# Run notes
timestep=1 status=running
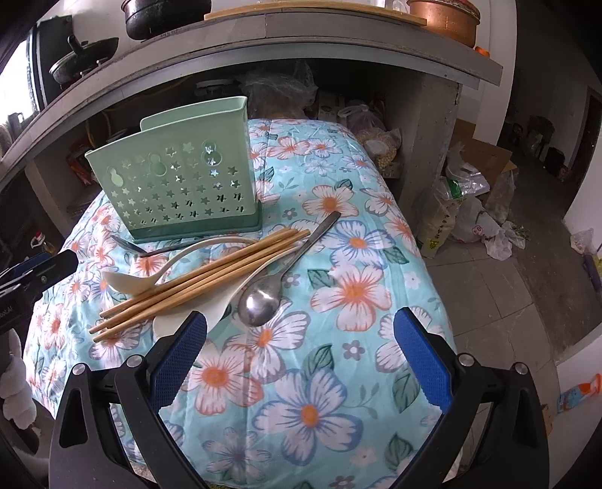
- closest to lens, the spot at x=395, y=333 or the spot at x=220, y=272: spot at x=395, y=333
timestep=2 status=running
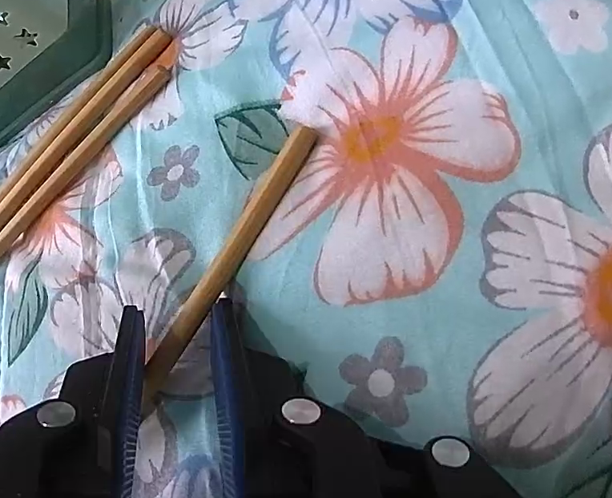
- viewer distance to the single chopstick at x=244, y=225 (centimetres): 12
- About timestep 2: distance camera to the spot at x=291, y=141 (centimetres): 12
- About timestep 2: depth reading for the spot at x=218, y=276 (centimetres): 12
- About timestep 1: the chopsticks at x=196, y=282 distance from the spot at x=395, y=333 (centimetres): 18
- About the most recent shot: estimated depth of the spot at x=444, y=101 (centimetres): 11
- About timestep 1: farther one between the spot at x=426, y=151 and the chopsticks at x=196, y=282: spot at x=426, y=151
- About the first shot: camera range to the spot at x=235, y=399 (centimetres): 14
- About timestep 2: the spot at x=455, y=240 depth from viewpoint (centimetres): 10
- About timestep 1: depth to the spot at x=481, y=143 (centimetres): 68
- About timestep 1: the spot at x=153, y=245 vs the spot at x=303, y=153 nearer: spot at x=153, y=245
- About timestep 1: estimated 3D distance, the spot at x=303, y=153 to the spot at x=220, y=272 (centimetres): 24
